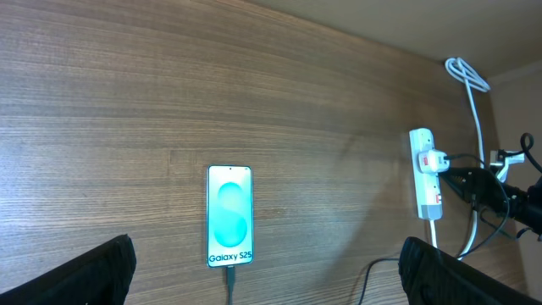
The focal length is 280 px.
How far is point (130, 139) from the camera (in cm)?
36.9
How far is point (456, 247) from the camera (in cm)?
64.6
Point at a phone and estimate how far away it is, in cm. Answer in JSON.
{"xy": [230, 213], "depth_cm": 40.9}
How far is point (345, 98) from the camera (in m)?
0.564
